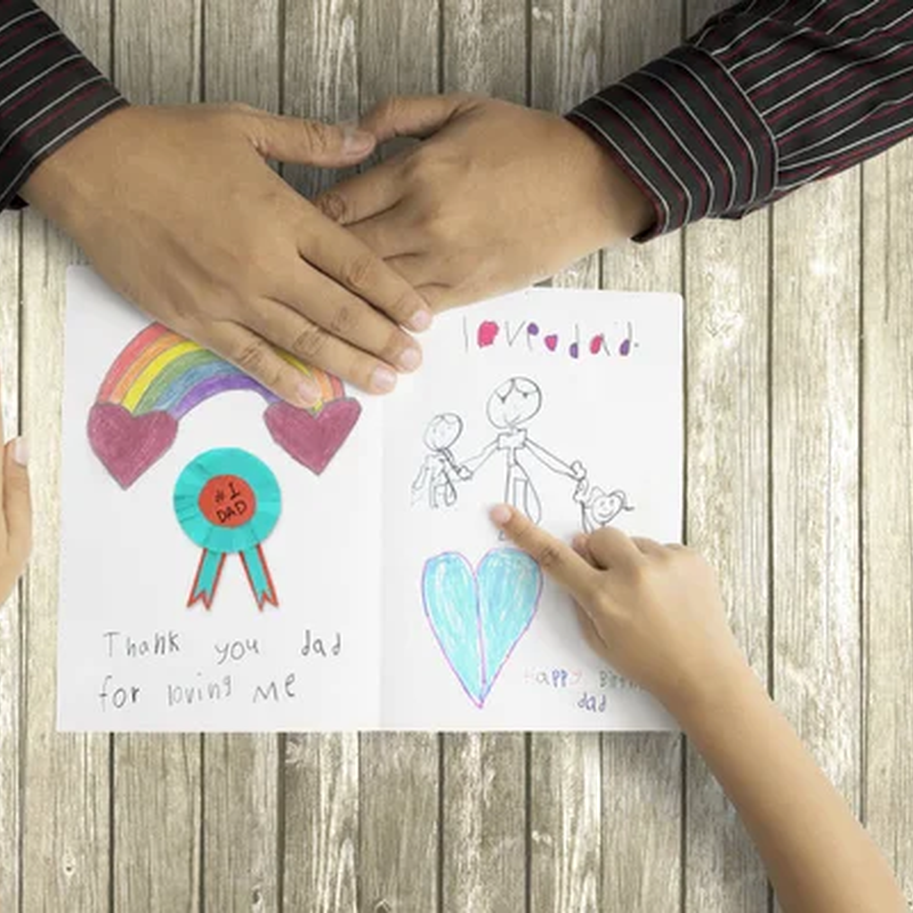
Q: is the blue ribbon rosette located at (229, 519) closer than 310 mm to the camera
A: no
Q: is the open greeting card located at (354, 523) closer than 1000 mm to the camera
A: yes
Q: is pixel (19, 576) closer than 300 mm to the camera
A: no
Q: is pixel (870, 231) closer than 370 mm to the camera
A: no
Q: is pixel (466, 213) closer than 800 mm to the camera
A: yes
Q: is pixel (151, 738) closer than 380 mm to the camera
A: no
